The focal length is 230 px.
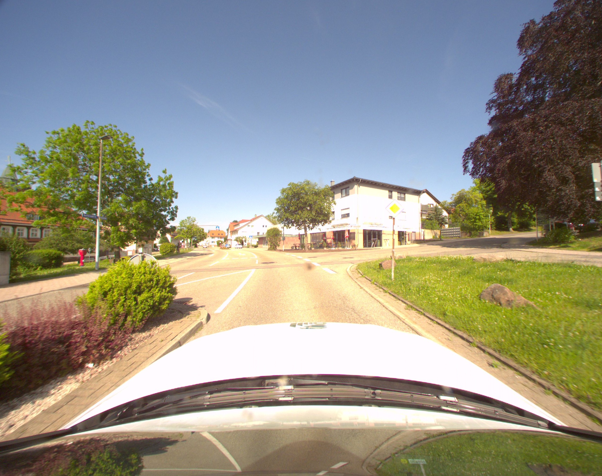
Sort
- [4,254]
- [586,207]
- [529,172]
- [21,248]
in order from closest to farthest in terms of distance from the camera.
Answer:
[4,254] < [21,248] < [586,207] < [529,172]

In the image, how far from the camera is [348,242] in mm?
25374

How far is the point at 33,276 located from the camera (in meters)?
9.10

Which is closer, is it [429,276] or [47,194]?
[429,276]

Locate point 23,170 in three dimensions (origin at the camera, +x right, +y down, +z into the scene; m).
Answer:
(-18.23, -4.18, 14.56)

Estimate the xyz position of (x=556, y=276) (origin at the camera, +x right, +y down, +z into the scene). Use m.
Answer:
(6.16, 0.95, 5.51)

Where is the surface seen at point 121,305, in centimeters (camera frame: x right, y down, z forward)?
(-271, 100, 332)

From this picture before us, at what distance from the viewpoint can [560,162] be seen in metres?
12.9

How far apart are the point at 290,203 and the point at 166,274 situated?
2190cm

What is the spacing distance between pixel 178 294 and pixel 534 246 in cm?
2161

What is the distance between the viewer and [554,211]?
13447 millimetres

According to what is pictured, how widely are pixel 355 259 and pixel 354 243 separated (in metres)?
13.1

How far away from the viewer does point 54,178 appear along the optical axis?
1410cm

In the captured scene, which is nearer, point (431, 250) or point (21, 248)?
point (21, 248)

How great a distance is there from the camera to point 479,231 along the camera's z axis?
106 feet

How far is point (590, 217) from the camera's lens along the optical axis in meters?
13.1

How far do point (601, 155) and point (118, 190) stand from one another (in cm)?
3393

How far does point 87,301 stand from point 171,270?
1158 millimetres

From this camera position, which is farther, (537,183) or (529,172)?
(529,172)

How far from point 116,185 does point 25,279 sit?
1178 centimetres

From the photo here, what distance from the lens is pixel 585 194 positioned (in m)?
12.1

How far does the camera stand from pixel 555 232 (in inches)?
589

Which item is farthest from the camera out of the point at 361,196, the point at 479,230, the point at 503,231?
the point at 503,231
